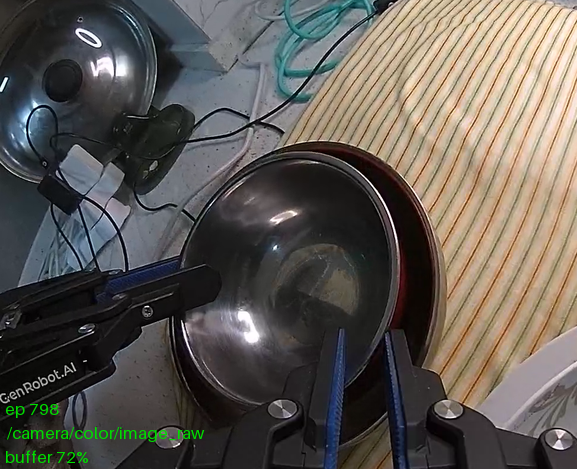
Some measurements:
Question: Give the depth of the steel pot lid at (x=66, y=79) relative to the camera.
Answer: 41.5 centimeters

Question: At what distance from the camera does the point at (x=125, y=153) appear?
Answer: 49.3 centimeters

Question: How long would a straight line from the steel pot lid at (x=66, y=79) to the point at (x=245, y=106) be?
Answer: 28.1 centimeters

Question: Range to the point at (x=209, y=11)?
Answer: 41.5 centimeters

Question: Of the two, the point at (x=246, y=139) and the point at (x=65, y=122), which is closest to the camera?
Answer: the point at (x=246, y=139)

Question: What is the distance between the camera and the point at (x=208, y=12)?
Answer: 41.6 centimeters

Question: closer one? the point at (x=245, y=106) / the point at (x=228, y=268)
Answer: the point at (x=228, y=268)

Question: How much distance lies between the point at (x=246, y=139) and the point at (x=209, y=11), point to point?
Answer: 21.7 centimeters

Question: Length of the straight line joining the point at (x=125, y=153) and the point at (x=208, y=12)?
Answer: 22.7 centimeters

